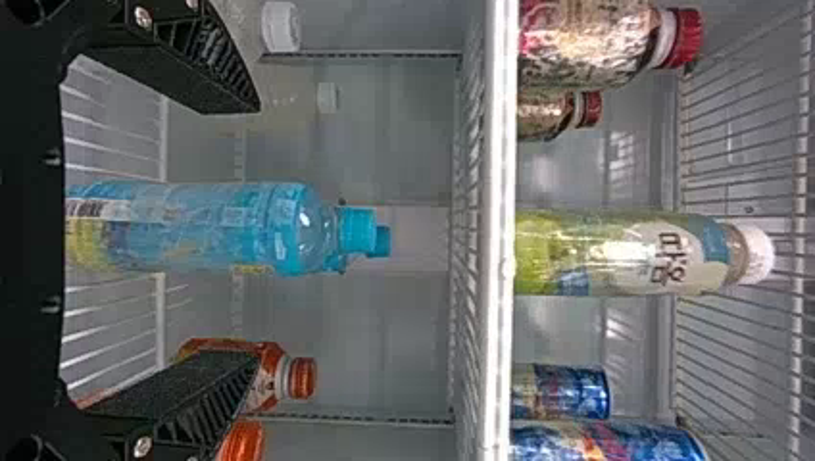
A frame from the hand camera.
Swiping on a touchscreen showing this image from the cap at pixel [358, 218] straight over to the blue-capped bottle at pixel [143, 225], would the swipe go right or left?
left
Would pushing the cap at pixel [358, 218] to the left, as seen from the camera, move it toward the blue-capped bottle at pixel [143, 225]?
yes
